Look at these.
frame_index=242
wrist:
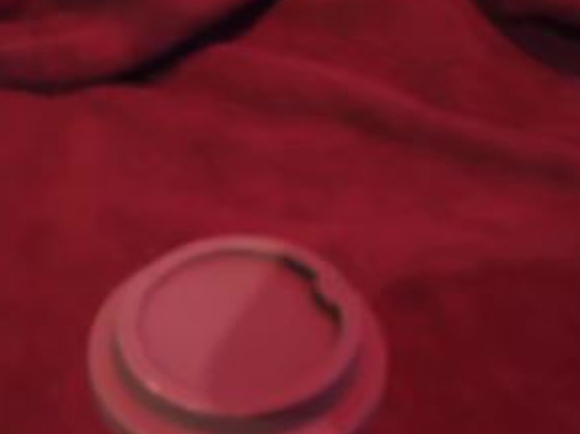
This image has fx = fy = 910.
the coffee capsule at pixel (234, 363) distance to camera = 4.1 inches.
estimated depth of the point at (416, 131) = 10.9 inches.
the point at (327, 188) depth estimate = 10.5 inches.
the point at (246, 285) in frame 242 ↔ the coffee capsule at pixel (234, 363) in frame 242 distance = 0.5 inches.
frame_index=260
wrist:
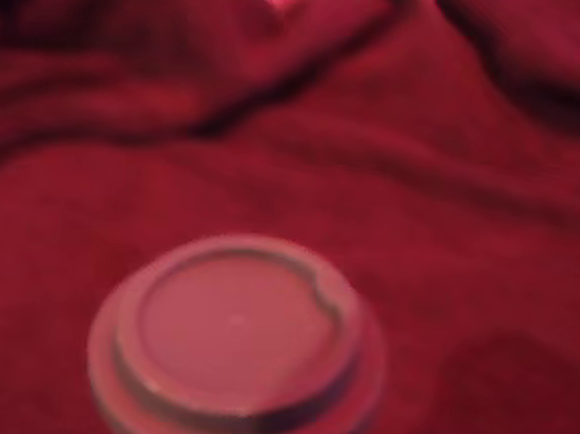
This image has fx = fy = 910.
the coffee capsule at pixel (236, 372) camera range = 4.0 inches.
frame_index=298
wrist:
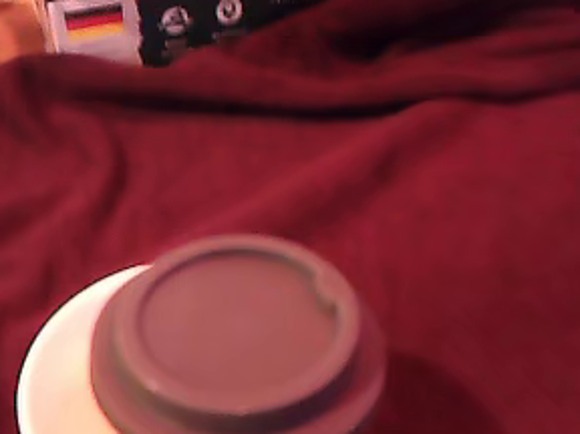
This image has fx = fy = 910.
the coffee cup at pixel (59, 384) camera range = 8.7 inches.
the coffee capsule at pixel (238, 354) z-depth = 4.1 inches.
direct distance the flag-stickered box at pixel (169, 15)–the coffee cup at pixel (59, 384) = 9.6 inches.
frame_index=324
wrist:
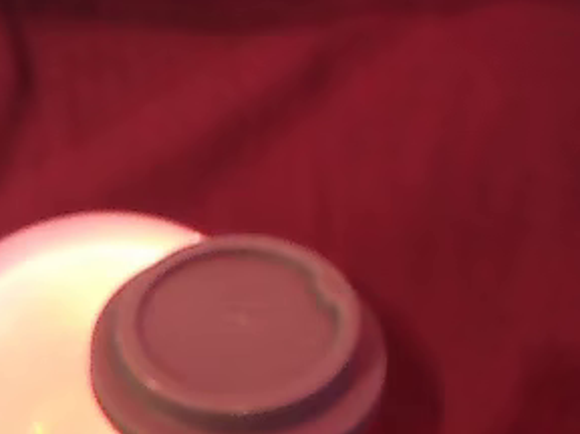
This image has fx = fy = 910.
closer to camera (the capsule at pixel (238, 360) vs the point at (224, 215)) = The capsule at pixel (238, 360).
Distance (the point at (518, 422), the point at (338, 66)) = 6.3 inches.
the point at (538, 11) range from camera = 16.1 inches.
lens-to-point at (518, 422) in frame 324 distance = 11.4 inches.
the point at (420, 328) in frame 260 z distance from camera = 11.6 inches.
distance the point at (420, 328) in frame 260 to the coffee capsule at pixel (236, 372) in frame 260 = 7.8 inches.
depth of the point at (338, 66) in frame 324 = 14.7 inches.
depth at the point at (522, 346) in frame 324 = 12.0 inches.
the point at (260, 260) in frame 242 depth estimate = 4.6 inches.
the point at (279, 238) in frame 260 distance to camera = 12.4 inches.
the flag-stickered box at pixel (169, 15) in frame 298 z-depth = 16.7 inches.
